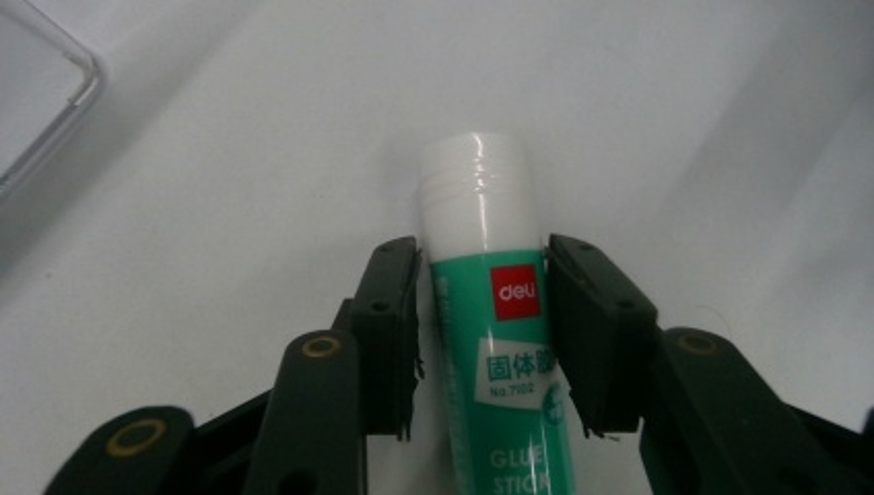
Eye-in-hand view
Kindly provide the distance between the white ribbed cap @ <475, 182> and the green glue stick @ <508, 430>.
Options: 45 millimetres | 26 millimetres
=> 45 millimetres
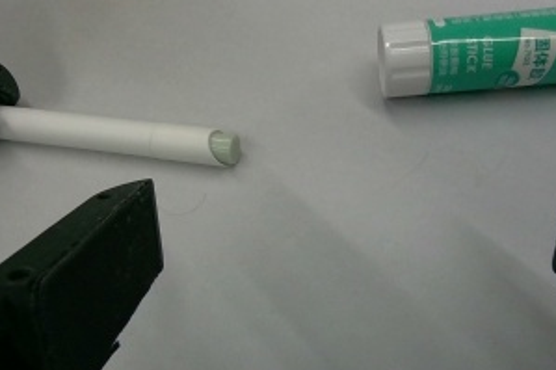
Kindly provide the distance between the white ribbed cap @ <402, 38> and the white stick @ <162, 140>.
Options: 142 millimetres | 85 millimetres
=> 85 millimetres
